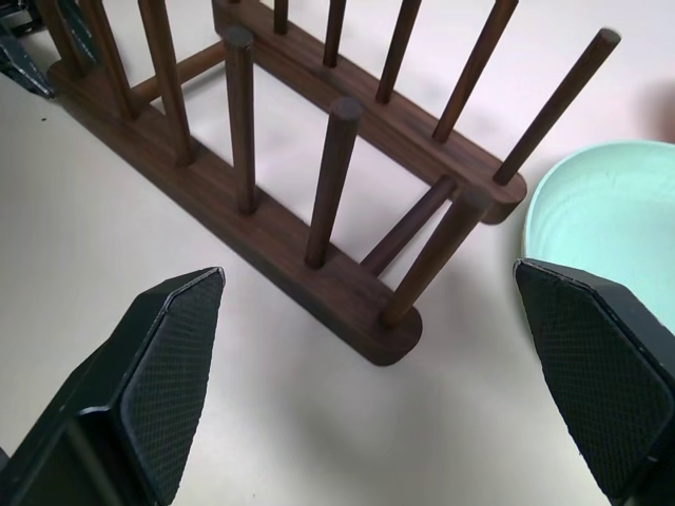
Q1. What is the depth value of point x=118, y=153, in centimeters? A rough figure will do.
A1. 22

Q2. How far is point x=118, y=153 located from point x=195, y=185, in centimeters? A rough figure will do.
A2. 6

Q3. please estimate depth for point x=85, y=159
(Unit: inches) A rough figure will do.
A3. 9

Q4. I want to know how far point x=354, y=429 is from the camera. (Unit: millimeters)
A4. 168

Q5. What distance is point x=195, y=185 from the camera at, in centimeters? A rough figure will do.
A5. 20

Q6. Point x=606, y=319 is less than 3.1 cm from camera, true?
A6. No

